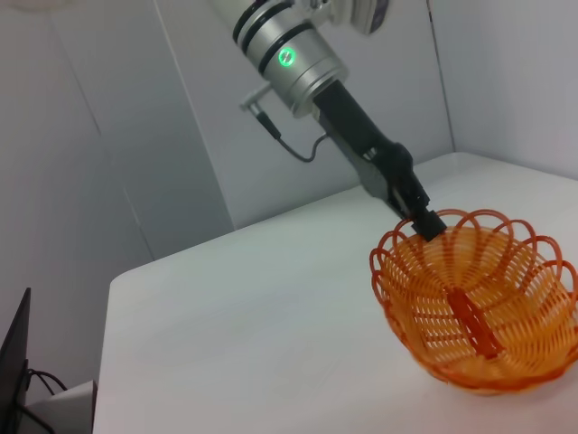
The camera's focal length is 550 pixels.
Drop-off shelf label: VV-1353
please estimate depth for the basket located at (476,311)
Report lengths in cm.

43.3

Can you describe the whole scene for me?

A robot arm with a silver and black body and a glowing green ring light reaches down to the rim of an orange woven basket. The basket is at the right of a white table and has a reddish-orange object inside it. Grey panels stand behind the table, and some dark equipment and cables are at the lower left.

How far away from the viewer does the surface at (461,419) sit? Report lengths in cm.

37.3

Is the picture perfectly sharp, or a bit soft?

It's a bit soft, with some blur on the upper part of the arm.

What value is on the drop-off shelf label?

VV-1353

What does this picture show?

It shows a robot arm with its tip at the edge of an orange woven basket on a white table.

